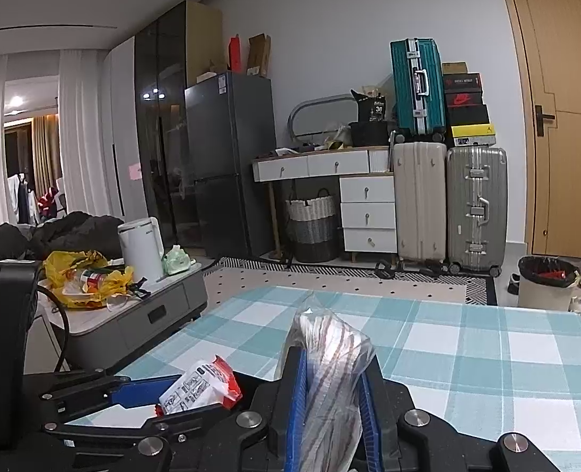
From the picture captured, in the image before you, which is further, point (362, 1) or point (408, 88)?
point (362, 1)

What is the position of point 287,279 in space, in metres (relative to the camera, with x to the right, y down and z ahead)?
(-0.020, 0.266, 2.008)

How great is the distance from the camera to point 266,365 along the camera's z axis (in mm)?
405

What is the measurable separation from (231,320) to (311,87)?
7.371 ft

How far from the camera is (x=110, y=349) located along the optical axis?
832 millimetres

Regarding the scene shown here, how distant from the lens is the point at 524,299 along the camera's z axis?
3.119 feet

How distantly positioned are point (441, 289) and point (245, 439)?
1704 millimetres

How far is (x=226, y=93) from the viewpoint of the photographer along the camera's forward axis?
2.189 meters

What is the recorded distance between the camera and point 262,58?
245.8 cm

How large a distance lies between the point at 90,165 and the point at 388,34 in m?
3.145

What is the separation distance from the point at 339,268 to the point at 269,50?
190.5 cm

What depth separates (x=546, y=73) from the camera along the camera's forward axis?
4.841 ft

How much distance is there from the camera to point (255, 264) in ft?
7.734

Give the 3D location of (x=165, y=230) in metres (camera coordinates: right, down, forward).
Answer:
(-1.271, -0.077, 3.140)

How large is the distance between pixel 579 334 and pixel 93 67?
4.298 metres

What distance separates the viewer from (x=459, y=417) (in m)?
0.258

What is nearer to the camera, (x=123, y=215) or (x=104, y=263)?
(x=104, y=263)

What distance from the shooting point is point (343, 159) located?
193.7cm

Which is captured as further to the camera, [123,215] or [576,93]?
[123,215]

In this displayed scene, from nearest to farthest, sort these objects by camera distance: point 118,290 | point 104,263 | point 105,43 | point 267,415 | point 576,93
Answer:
point 267,415 < point 118,290 < point 104,263 < point 576,93 < point 105,43

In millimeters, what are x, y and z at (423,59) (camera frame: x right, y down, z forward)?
(713, -1046, 1563)

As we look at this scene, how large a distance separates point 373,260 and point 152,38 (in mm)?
2883

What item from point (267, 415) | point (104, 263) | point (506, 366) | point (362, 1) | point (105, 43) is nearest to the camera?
point (267, 415)
